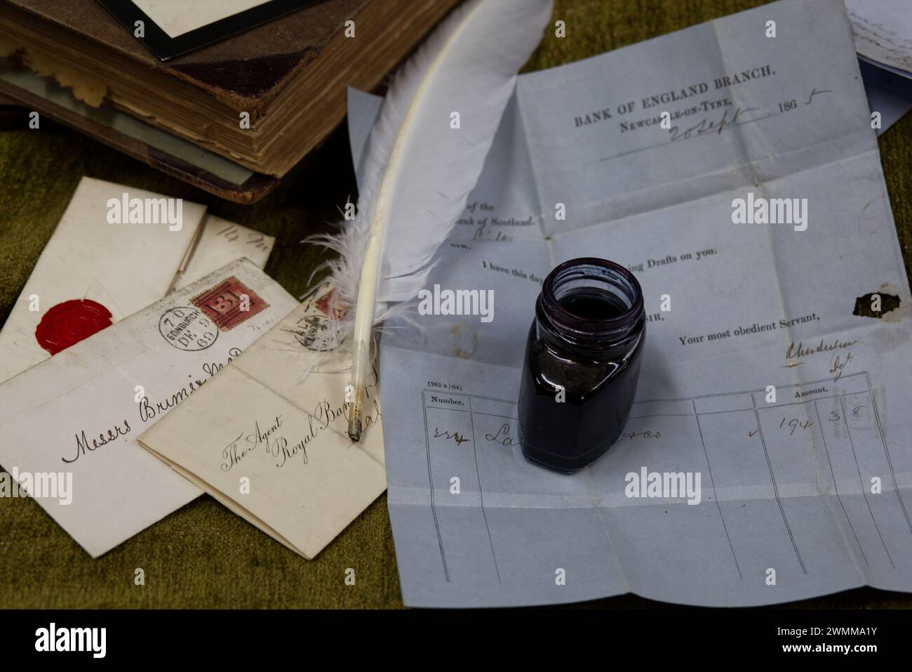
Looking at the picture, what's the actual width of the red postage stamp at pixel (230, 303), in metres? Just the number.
0.020
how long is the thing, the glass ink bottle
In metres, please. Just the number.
0.074
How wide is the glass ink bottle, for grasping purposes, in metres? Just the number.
0.039
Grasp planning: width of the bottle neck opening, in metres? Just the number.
0.037
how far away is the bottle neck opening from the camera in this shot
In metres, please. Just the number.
0.474
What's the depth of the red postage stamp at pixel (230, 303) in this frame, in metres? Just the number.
0.528
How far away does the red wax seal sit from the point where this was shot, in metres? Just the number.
0.519
